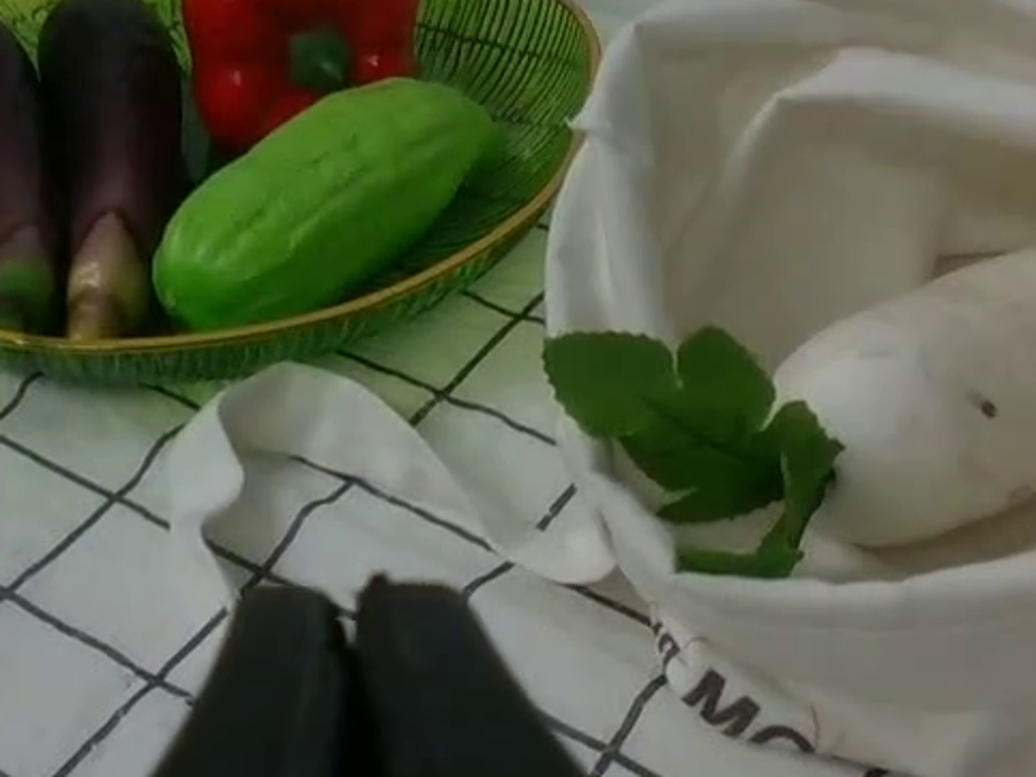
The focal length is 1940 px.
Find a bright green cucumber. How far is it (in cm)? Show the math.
Location: (316, 209)
Edge pixels: (273, 134), (371, 275)
Size in pixels = √((371 − 273)² + (275 − 134)²) = 172 px
Actual size ≈ 4.5 cm
Distance = focal length × actual size / size in pixels = 1940 × 4.5 / 172 = 50.8 cm
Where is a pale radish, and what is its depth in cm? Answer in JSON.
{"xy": [983, 380], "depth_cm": 41.7}
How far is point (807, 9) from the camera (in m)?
0.457
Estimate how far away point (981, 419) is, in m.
0.416
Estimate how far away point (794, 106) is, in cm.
45.3
